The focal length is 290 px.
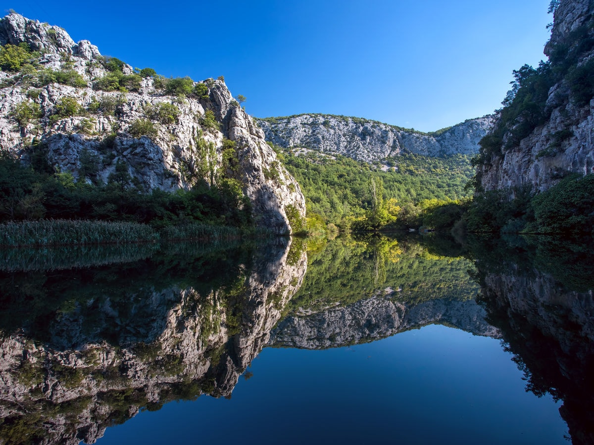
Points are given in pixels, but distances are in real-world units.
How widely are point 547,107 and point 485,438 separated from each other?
41.3 meters

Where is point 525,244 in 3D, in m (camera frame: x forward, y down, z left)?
(17.91, 1.37, -13.93)

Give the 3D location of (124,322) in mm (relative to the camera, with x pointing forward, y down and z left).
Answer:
(5273, 1792, 3099)

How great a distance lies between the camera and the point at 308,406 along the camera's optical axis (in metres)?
2.92

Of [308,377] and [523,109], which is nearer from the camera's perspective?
[308,377]

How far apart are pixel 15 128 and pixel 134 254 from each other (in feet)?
120

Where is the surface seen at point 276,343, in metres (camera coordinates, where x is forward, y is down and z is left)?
(4.91, 2.02, 0.34)

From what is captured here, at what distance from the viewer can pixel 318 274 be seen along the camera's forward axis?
11586 millimetres

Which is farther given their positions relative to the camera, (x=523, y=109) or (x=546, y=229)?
(x=523, y=109)

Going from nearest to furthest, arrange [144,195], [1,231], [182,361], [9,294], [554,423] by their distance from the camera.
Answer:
[554,423] < [182,361] < [9,294] < [1,231] < [144,195]

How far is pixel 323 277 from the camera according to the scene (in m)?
10.8

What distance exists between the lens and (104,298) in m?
6.63

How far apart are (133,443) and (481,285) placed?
836 centimetres

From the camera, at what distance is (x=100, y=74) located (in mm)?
50031

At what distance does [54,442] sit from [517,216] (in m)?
36.9

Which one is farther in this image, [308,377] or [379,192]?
[379,192]

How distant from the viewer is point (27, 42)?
172ft

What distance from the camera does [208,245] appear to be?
23.5 meters

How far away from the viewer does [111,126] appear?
132ft

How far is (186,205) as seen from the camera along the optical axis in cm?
3275

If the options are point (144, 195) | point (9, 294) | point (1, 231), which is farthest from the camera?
point (144, 195)

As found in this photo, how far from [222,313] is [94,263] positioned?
929 centimetres

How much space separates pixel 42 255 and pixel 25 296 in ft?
34.8
